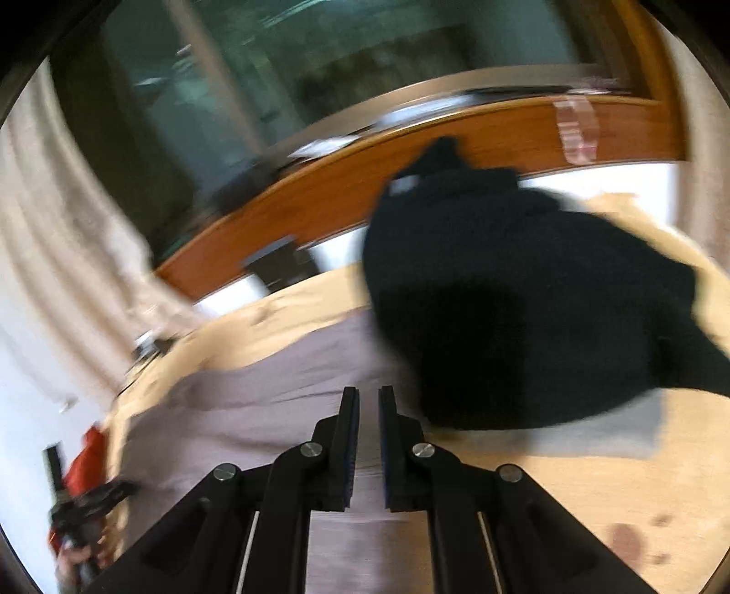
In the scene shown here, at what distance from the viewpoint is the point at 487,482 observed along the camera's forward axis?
66 millimetres

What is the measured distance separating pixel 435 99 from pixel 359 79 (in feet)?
0.527

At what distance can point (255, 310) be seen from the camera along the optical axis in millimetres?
426

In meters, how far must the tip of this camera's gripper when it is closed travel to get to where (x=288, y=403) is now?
0.116

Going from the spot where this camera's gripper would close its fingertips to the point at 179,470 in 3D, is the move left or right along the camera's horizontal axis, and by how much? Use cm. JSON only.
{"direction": "left", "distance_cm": 19.0}

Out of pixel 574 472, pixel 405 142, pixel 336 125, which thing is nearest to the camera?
pixel 574 472

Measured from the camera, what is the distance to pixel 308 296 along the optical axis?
37.7 cm

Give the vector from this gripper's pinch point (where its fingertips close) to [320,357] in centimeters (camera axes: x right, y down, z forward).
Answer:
(-4.4, -0.5, 11.1)

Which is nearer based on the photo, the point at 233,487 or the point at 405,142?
the point at 233,487

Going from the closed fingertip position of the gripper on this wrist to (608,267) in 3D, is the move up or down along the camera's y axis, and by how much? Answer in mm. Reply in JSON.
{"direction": "up", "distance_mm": 68}

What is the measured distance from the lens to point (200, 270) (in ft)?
1.597

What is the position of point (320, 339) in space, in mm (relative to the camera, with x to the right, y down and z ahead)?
(-45, 16, 256)

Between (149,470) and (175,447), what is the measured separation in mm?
55

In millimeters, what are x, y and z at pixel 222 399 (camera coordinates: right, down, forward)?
(-155, 82, 260)

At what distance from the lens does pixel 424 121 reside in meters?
0.294

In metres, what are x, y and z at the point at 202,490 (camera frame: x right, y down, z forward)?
(-0.045, 0.045, 0.056)

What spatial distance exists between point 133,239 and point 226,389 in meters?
0.522

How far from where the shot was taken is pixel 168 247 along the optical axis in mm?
504

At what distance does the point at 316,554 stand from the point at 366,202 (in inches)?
16.04

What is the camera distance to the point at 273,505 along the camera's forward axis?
54 millimetres

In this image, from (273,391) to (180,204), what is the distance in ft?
2.003

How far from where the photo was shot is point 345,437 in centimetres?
8.4

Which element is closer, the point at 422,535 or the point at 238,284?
the point at 422,535

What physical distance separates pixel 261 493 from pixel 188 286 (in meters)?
0.595

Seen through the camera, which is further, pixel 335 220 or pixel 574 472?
pixel 335 220

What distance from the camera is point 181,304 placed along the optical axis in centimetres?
51.8

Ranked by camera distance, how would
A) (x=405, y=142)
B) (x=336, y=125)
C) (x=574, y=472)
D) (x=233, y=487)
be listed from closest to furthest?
(x=233, y=487)
(x=574, y=472)
(x=405, y=142)
(x=336, y=125)
